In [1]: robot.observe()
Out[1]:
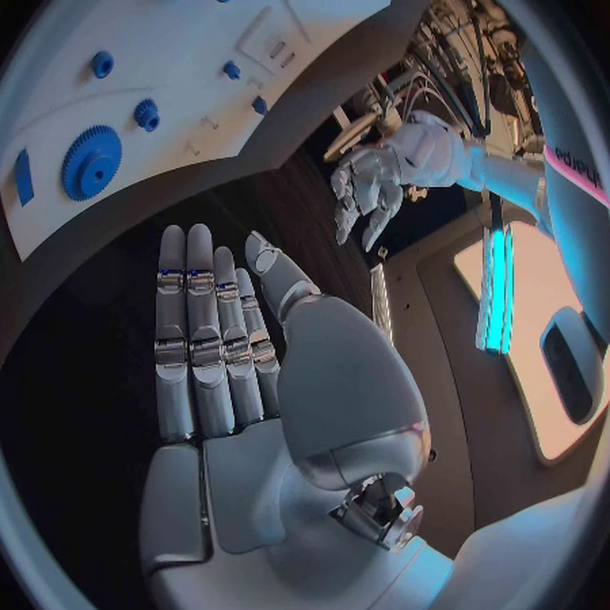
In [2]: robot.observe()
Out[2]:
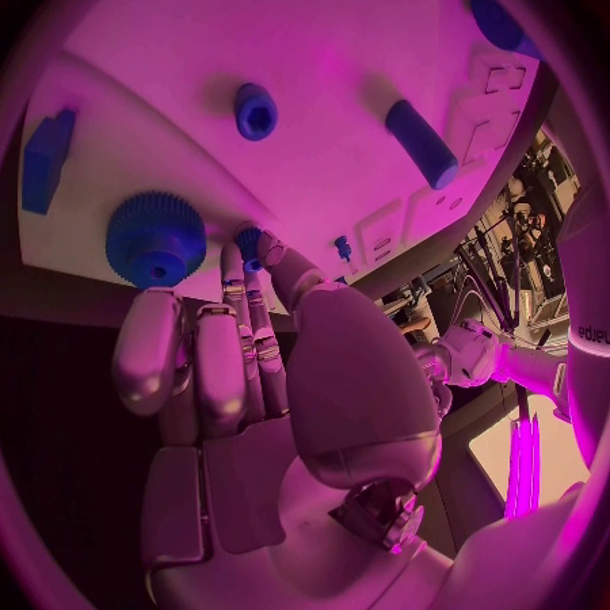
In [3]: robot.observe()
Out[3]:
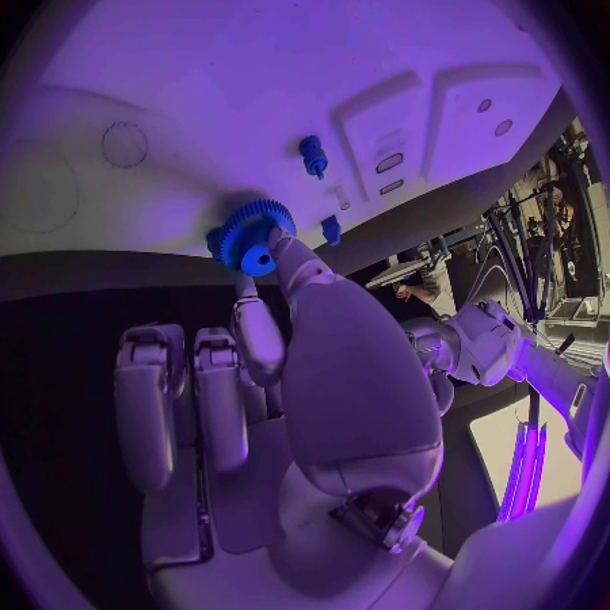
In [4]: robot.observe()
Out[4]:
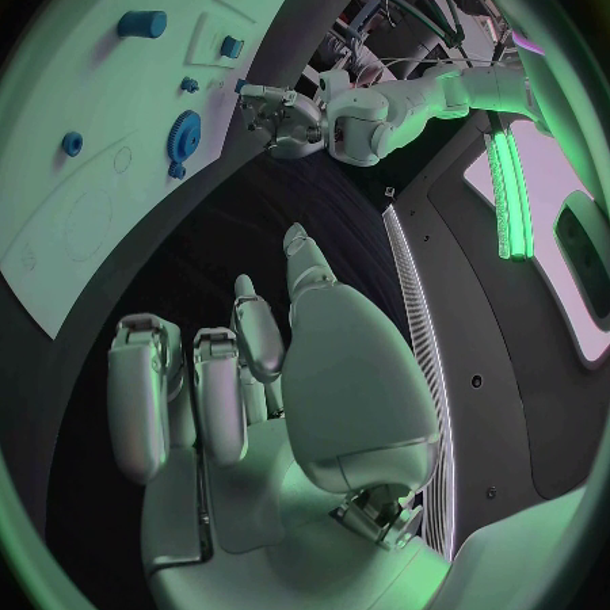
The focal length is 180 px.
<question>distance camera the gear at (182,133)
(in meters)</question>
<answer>Approximately 0.16 metres</answer>
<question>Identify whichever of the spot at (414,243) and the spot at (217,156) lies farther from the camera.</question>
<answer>The spot at (414,243)</answer>
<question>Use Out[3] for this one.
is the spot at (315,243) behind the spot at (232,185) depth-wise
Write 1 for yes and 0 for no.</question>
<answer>1</answer>
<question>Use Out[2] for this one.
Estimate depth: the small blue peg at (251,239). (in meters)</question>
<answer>Approximately 0.12 metres</answer>
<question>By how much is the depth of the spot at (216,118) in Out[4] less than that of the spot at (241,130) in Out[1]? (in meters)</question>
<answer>0.04 metres</answer>
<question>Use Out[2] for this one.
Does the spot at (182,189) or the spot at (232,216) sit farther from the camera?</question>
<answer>The spot at (232,216)</answer>
